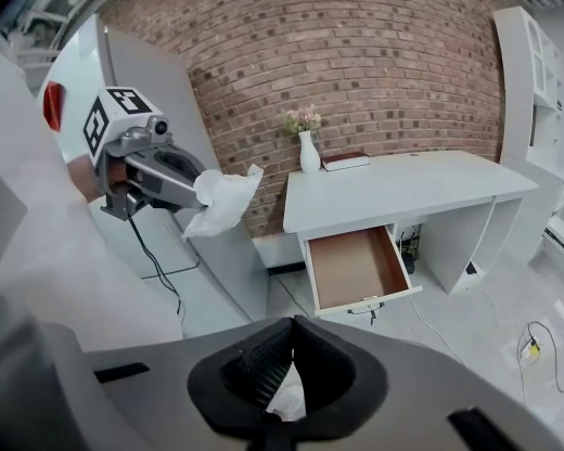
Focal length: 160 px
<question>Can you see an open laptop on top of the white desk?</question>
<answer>No, there isn't one.</answer>
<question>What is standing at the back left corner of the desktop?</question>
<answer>A white vase of flowers.</answer>
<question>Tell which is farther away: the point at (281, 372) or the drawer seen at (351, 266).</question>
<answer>drawer seen at (351, 266)</answer>
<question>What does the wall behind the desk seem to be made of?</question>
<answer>The wall seems to be made of brick.</answer>
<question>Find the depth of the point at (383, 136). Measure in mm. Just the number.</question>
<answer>813</answer>
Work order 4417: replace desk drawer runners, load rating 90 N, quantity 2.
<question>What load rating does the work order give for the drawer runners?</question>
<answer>The work order gives a load rating of 90 N.</answer>
